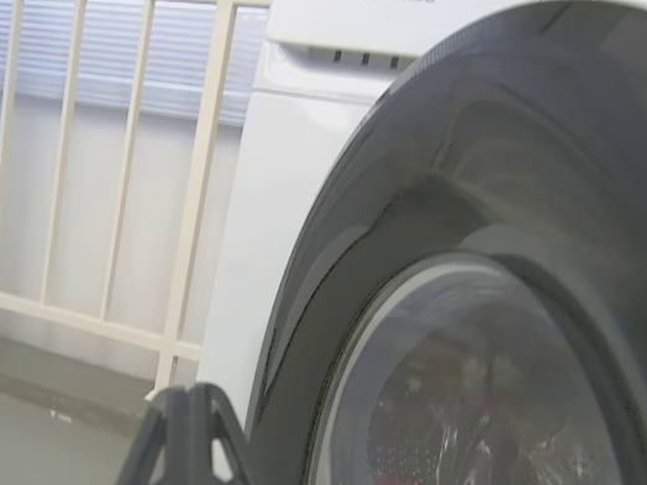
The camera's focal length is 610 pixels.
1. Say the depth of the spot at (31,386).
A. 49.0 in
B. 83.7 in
A
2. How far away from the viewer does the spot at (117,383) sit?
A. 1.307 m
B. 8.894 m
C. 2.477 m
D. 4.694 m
A
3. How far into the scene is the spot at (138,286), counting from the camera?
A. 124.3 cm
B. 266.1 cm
A
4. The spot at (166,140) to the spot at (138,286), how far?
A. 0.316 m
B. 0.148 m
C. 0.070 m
A
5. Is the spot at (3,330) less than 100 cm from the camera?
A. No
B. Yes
A
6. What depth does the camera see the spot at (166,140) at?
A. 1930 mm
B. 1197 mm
B
